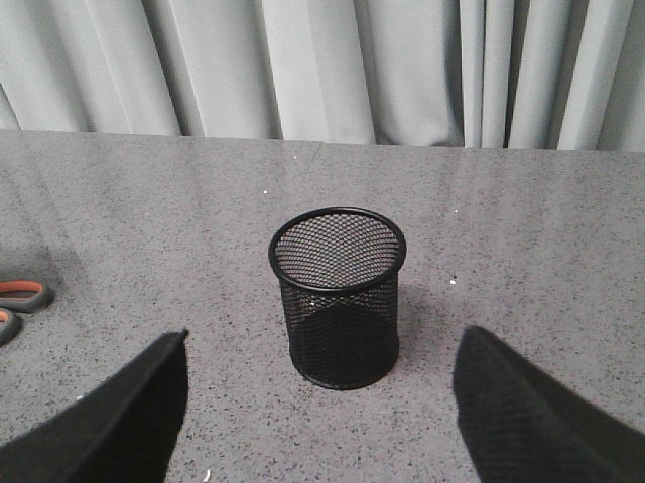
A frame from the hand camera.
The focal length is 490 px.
Quick one: depth of point <549, 393> (cm)?
8.2 cm
I'd like to know the distance between point <87, 175> and point <406, 434>. In cm, please.
51.8 cm
I want to know how far point <98, 383> is from the camera. In cm, please.
35.9 cm
What's the distance between point <98, 383> and point <549, 393> (cm)?
35.2 cm
Going by depth from the camera, is point <406, 434> the nearer one relative to point <518, 380>? True or false?
False
